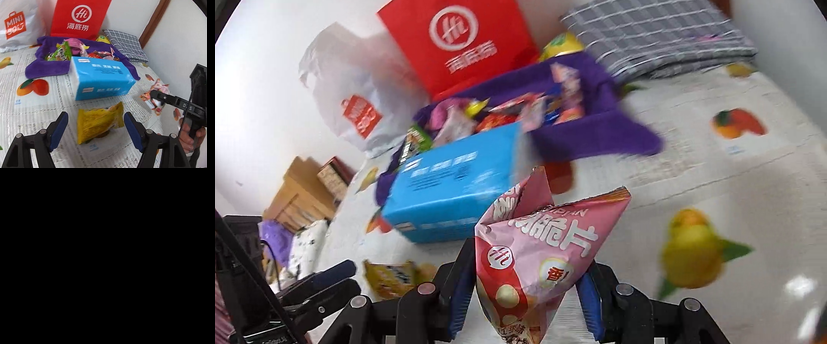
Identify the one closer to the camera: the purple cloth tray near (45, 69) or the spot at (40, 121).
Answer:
spot at (40, 121)
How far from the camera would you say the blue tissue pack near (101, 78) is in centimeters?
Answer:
17.8
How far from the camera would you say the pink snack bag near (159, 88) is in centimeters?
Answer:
18.6
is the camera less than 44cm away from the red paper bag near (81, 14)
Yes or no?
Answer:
Yes
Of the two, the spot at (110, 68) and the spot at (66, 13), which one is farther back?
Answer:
spot at (66, 13)
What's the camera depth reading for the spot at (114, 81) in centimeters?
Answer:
19.6
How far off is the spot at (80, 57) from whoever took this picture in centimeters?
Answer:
20.4
